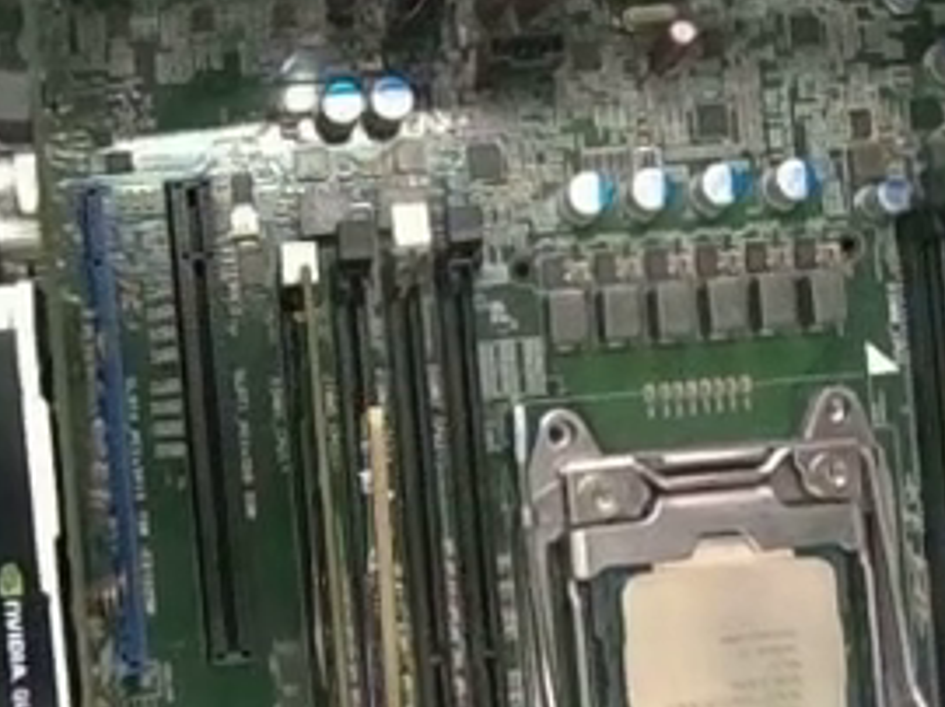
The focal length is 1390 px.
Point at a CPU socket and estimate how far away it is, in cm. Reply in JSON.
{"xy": [726, 701], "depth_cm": 26.5}
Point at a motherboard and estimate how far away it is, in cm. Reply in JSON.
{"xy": [152, 481], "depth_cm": 26.2}
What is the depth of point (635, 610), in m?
0.26
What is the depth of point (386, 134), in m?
0.27
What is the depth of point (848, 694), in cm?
27.0
